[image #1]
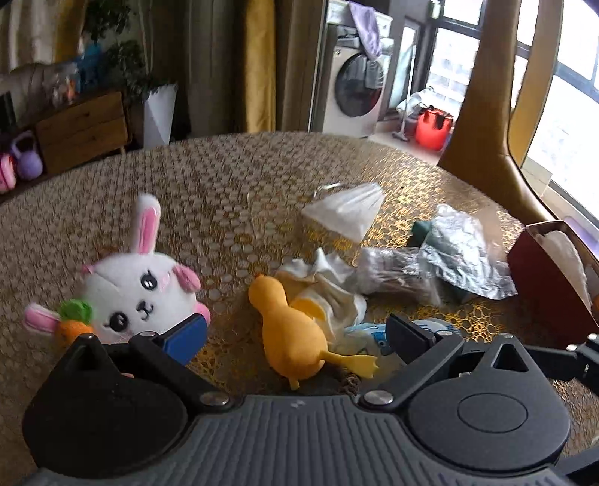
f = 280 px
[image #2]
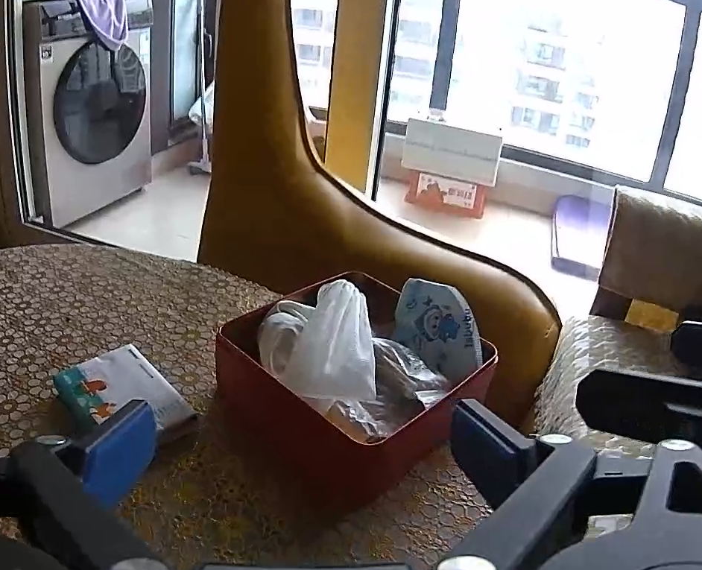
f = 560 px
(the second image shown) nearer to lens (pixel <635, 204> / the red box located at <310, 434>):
the red box located at <310, 434>
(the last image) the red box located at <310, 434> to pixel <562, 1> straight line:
2.366 metres
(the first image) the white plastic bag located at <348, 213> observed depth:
0.304 metres
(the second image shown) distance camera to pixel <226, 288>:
0.636 metres
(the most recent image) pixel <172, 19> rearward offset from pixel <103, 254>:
1.506 metres
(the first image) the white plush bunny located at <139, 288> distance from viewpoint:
0.146 metres
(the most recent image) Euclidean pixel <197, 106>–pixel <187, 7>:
0.496 metres
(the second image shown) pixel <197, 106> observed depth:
2.544 metres
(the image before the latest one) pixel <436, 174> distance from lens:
0.484 metres
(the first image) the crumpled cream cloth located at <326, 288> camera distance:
0.241 metres
